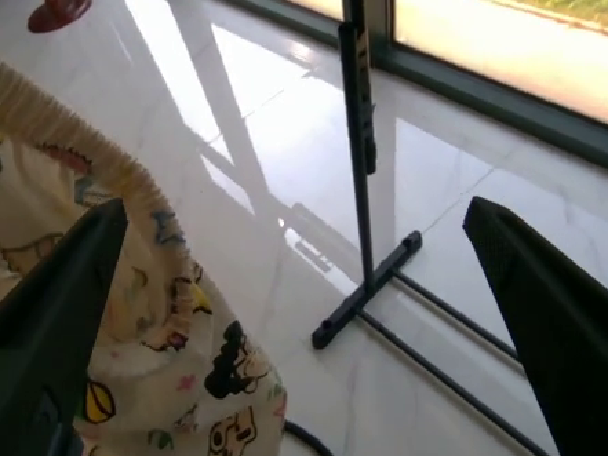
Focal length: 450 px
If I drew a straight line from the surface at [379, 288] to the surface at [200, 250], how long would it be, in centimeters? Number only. 43.8
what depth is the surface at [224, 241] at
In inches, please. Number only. 43.0
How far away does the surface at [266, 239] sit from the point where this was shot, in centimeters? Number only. 107.4
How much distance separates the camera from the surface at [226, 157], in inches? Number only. 48.0
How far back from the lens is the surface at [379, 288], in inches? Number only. 38.9
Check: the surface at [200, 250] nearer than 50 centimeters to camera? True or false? False.
